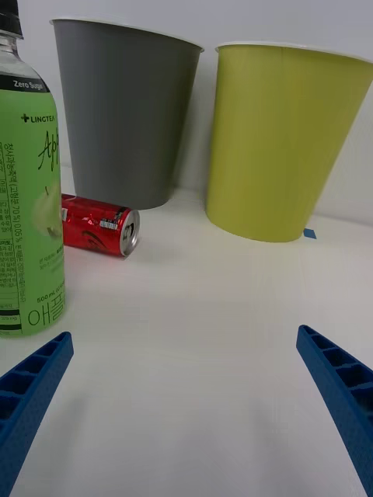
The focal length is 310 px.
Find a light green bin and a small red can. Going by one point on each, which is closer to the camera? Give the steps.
Light green bin: pixel (282, 140), depth ≈ 35.9 cm
Small red can: pixel (99, 225), depth ≈ 31.0 cm
Compare the depths: 31.0 < 35.9
Answer: small red can
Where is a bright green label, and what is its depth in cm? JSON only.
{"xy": [27, 202], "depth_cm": 17.4}
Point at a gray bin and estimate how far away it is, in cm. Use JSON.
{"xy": [125, 112], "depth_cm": 38.4}
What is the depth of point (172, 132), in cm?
43.6
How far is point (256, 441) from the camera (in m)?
0.176
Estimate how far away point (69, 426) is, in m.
0.169
